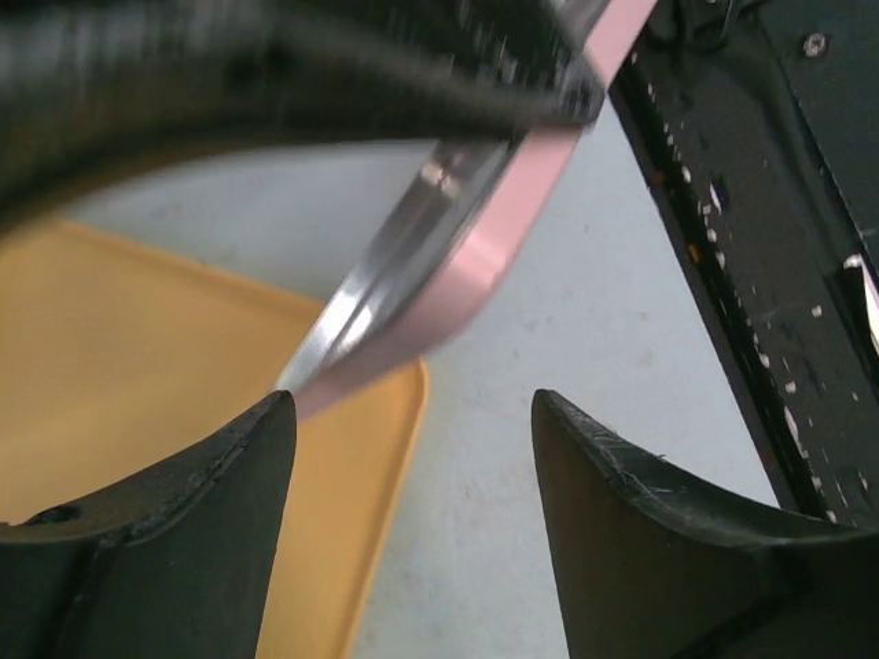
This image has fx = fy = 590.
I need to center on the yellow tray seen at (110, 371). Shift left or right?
It's left for the yellow tray seen at (110, 371).
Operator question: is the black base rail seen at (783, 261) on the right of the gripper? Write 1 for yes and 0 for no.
1
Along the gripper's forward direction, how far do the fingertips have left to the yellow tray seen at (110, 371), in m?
Around 0.134 metres to go.
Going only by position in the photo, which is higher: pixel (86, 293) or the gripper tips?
Pixel (86, 293) is higher in the photo.
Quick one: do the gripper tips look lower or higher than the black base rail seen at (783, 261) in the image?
The gripper tips are lower in the image.
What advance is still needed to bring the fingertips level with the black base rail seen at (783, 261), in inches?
Around 5.0 inches forward.
